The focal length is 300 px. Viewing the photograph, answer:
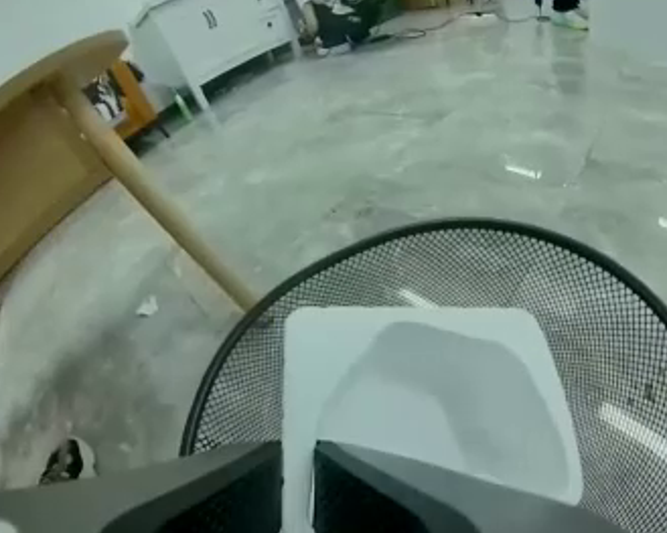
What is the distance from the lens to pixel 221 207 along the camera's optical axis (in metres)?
0.82

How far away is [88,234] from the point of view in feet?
3.48

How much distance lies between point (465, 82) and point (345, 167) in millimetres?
633

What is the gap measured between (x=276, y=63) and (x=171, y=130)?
1.08m

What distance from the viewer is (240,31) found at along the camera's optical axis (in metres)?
1.78

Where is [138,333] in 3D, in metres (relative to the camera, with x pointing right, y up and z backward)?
(-0.415, -0.140, -0.566)

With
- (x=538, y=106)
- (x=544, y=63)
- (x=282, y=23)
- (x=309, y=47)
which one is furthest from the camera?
(x=309, y=47)

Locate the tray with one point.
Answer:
(438,398)

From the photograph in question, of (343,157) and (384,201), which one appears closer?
(384,201)

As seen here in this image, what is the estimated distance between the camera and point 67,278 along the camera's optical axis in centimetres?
85.9

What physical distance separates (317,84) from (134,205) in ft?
3.38

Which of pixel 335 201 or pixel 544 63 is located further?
pixel 544 63

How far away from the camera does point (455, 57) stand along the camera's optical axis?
1208 millimetres

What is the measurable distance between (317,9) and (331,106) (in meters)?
1.13

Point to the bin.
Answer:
[639,349]

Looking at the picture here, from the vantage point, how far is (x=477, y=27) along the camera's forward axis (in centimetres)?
158.1

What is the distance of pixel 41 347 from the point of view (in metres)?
0.64

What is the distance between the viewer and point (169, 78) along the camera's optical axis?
5.954 feet

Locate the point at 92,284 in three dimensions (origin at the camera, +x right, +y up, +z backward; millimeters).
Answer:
(-737, -45, -771)
